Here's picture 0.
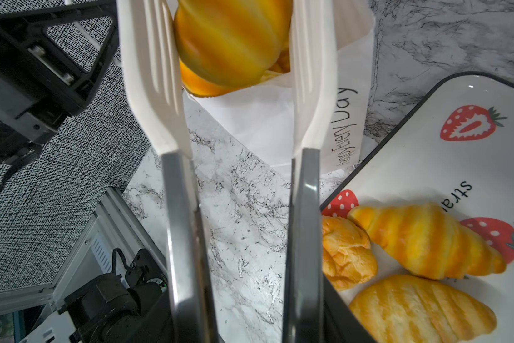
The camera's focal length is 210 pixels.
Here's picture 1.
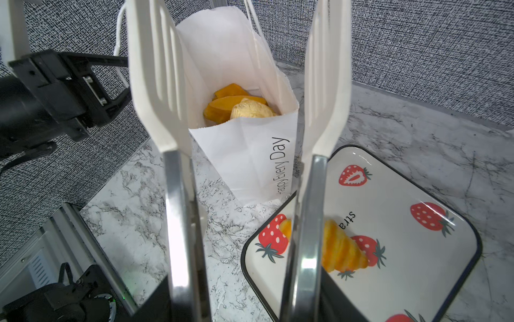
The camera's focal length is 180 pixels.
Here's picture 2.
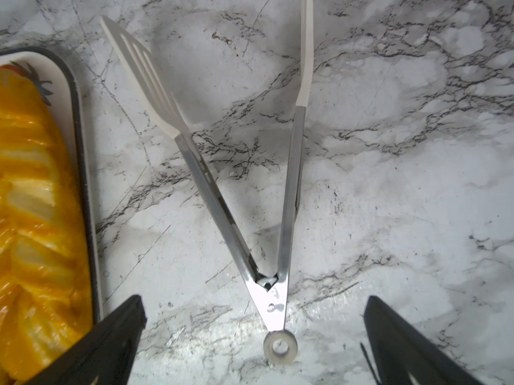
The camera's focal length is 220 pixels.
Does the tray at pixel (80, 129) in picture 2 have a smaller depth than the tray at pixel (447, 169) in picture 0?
yes
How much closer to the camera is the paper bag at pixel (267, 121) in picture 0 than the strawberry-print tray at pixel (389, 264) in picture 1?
155 mm
